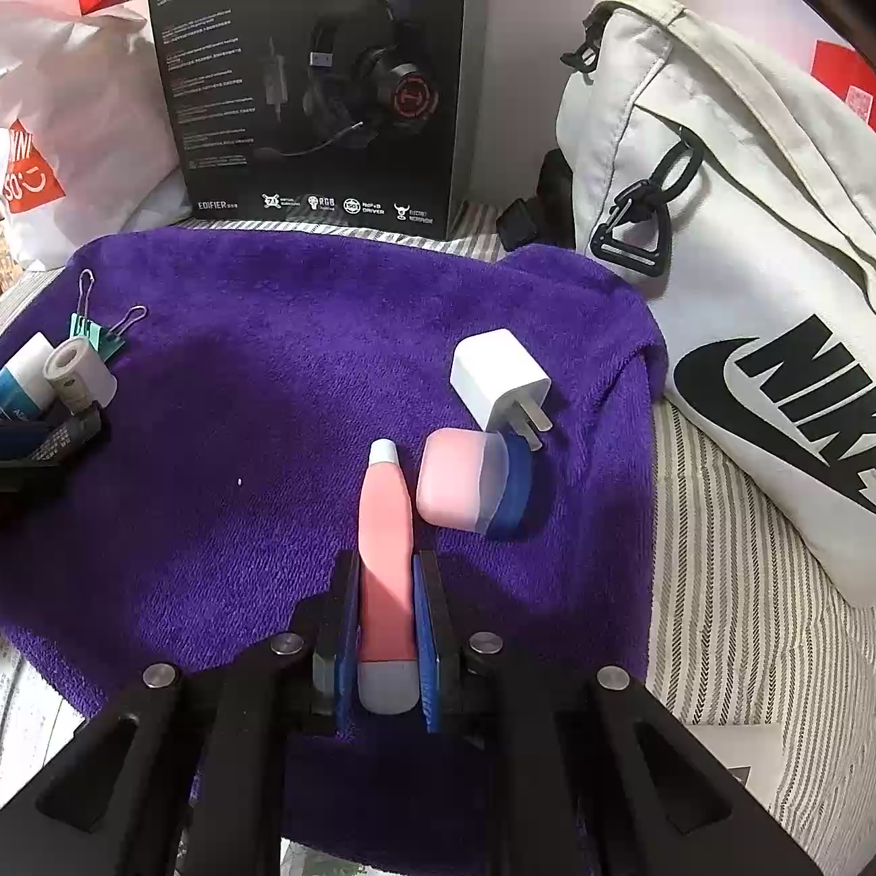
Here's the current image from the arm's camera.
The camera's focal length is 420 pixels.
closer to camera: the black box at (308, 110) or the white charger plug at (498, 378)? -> Should be the white charger plug.
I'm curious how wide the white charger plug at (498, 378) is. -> Approximately 4.3 cm.
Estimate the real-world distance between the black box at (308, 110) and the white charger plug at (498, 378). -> Roughly 21.0 cm in a straight line.
